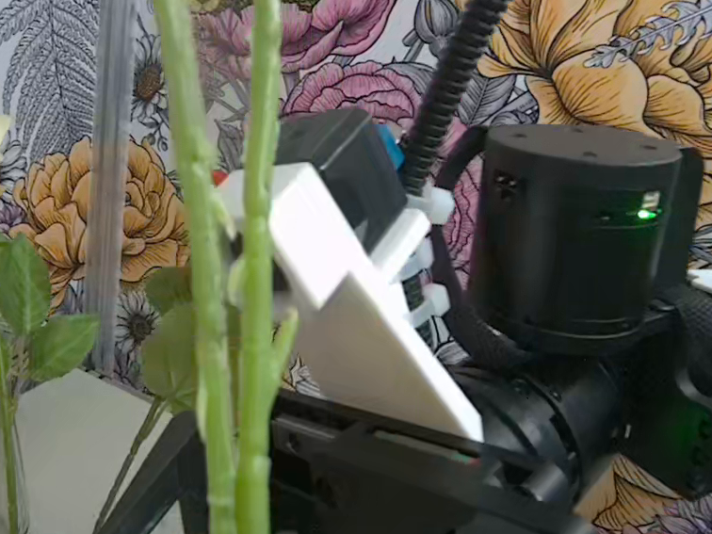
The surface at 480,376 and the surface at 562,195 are 60 millimeters apart.
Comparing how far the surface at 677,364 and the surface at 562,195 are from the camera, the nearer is the surface at 562,195.
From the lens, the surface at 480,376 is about 219 millimeters away.
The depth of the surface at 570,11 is 684 millimeters.
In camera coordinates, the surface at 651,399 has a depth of 253 millimeters.
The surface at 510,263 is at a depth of 215 millimeters.
